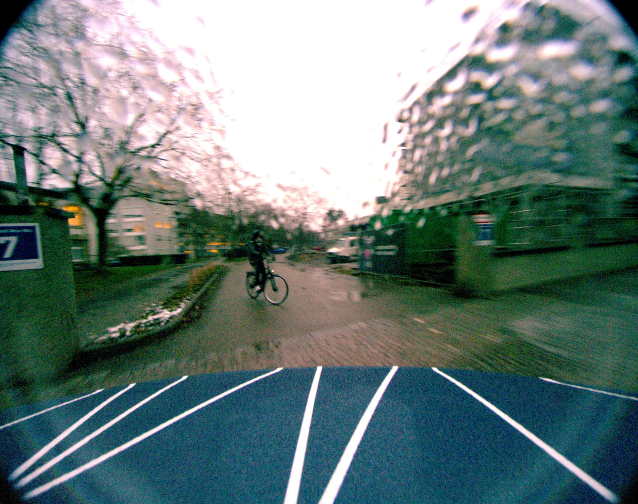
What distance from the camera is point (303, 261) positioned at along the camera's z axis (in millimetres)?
23728

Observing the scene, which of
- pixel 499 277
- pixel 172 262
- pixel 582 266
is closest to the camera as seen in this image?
pixel 499 277

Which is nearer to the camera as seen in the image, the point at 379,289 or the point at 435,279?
the point at 435,279

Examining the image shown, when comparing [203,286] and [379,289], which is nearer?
[379,289]

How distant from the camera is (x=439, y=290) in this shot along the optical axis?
6.37 m

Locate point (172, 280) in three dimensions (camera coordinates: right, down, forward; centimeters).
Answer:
(-733, 128, 1109)

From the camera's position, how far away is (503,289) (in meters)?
5.37

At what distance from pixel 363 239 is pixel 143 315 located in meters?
7.88

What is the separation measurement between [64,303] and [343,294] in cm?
554

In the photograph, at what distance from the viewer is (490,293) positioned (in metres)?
4.99

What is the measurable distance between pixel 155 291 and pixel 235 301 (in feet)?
13.1

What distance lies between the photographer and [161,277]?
482 inches

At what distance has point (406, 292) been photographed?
657 cm

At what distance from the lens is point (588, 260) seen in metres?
6.74

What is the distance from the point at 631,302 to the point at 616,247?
4303 millimetres

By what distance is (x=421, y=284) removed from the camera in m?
6.72

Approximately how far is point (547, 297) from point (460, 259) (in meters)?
2.46

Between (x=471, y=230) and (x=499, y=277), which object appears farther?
(x=499, y=277)

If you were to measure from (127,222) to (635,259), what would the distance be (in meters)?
66.9

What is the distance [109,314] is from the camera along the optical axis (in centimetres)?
548

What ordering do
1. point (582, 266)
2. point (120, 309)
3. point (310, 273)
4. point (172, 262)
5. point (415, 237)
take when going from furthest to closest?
point (172, 262) → point (310, 273) → point (415, 237) → point (582, 266) → point (120, 309)

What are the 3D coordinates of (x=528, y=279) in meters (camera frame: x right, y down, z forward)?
(5.25, 0.63, 5.67)

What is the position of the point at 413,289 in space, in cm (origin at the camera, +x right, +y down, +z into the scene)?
(285, 106, 681)
